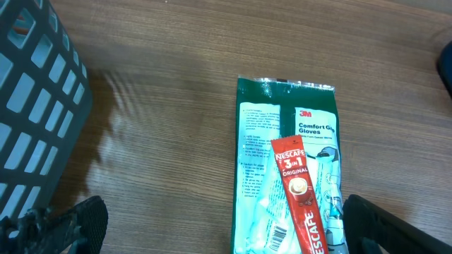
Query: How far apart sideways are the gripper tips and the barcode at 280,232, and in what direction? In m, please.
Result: right: 0.052 metres
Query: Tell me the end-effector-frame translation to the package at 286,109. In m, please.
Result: right: 0.076 metres / down: 0.035 metres / forward: 0.202 metres
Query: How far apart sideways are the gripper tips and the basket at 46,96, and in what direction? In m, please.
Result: left: 0.143 metres
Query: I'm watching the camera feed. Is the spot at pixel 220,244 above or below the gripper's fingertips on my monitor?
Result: below
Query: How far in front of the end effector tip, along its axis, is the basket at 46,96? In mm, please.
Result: roughly 102 millimetres
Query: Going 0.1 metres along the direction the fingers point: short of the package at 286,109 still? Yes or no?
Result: yes
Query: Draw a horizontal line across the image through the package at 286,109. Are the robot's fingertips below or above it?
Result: below
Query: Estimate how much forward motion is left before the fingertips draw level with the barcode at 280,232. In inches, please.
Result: roughly 3.3 inches
